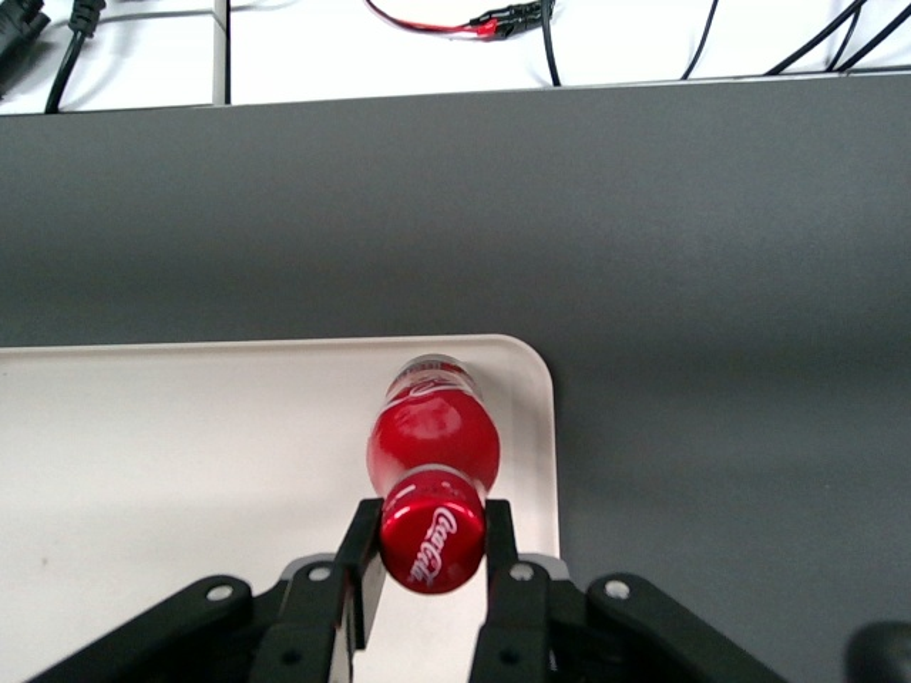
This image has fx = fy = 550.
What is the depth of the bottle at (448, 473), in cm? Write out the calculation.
Actual size ≈ 4.2 cm
Edges: (369, 473), (496, 473)
Apparent size = 496 − 369 = 127 px
Depth = focal length × actual size / apparent size = 550 × 4.2 / 127 = 18.2 cm
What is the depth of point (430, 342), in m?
0.34
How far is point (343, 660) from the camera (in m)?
0.11
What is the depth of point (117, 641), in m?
0.09
